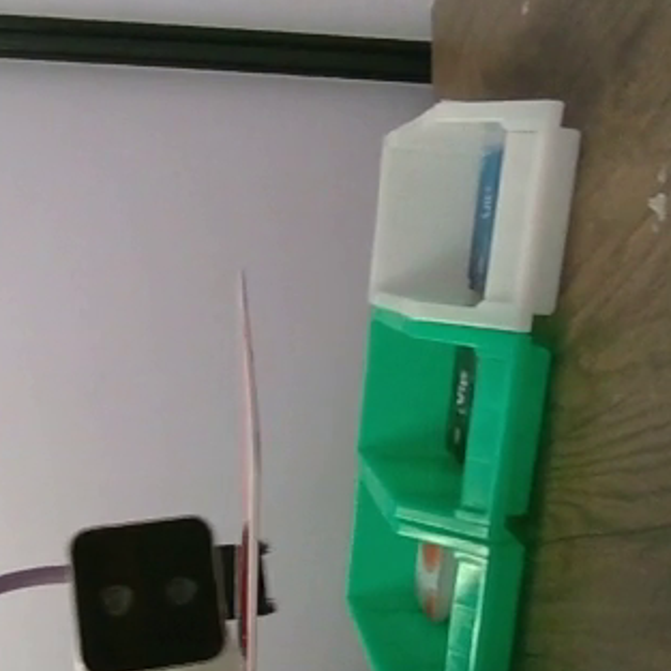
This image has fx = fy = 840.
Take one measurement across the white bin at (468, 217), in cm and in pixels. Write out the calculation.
Real size ≈ 11.8 cm
Edges: (462, 323), (485, 103)
Size in the image = sqrt((485 - 462)^2 + (323 - 103)^2) = 221 px
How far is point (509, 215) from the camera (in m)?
0.452
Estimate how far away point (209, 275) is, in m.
0.797
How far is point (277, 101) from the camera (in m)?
0.835
